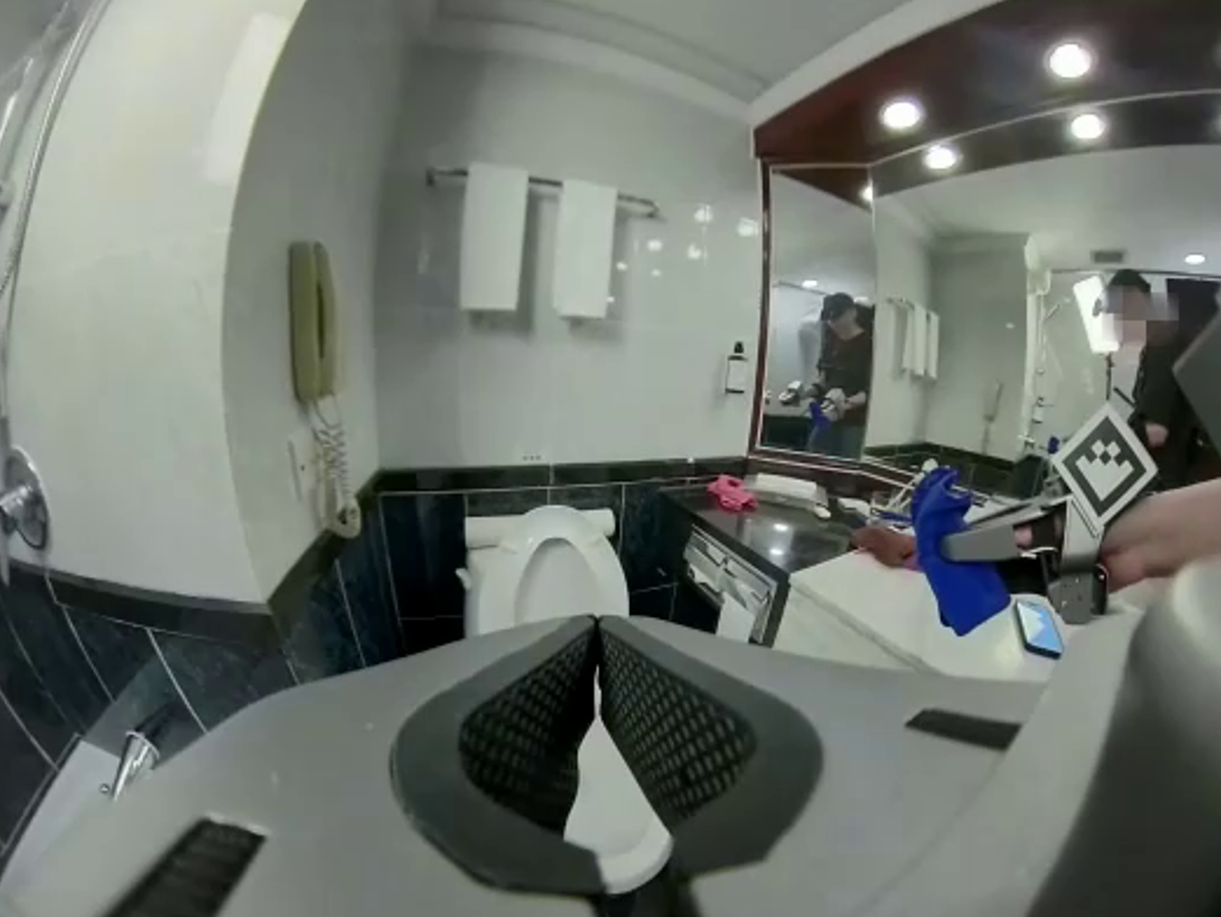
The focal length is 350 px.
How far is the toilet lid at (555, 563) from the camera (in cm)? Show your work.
True size: about 30.1 cm
Opposite edges: (486, 572), (616, 556)
Apparent size = sqrt((616 - 486)^2 + (572 - 556)^2) = 131 px
Depth = focal length * true size / apparent size = 350 * 30.1 / 131 = 80.4 cm
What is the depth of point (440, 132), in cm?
69.2
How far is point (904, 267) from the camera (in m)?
1.39
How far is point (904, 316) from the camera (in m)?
1.47
